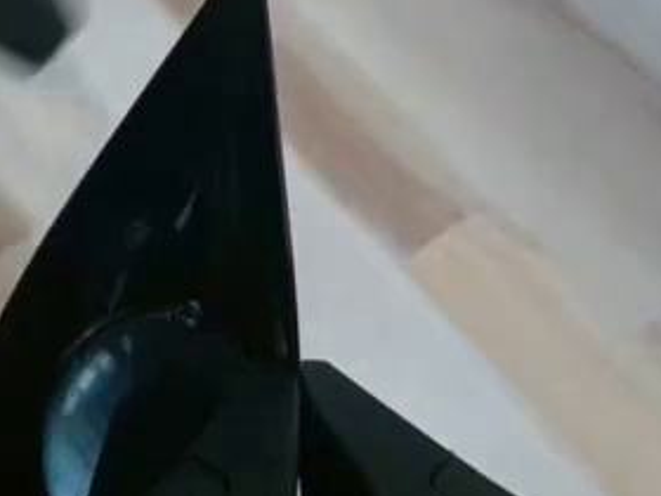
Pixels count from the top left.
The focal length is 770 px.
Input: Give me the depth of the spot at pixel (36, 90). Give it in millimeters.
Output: 277
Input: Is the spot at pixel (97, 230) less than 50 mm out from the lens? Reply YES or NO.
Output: NO
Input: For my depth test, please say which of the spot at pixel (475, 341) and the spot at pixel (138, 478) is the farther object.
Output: spot at pixel (475, 341)
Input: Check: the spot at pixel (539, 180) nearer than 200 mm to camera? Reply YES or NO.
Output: NO
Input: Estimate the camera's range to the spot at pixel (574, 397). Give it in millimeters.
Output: 250
